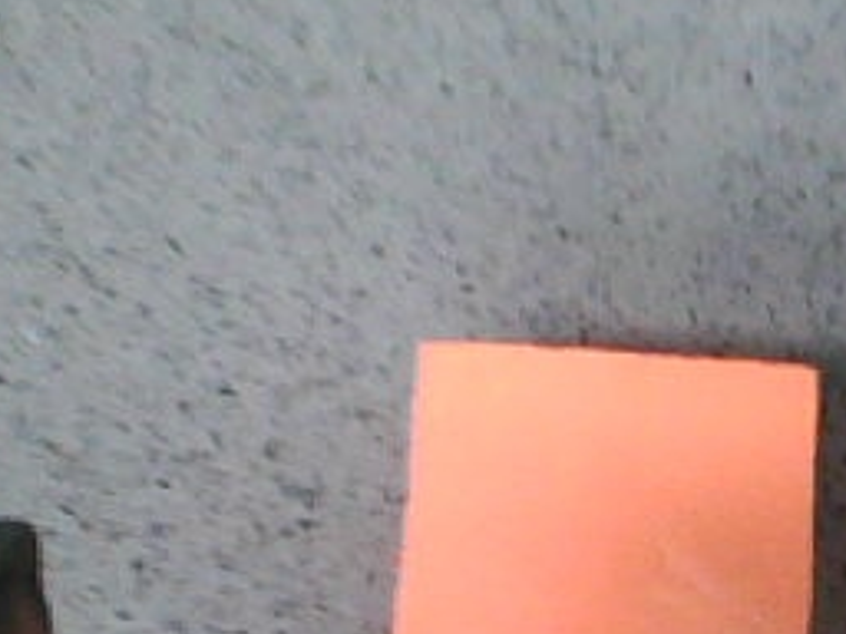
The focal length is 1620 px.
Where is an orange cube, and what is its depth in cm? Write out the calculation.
Position in the image: (603, 619)
Edge pixels: (404, 564), (809, 593)
Apparent size = √((809 − 404)² + (593 − 564)²) = 406 px
Real size ≈ 5.8 cm
Depth = focal length × real size / apparent size = 1620 × 5.8 / 406 = 23.1 cm
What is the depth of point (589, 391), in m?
0.24
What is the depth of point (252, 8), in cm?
32.7
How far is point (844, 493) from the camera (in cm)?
29.8
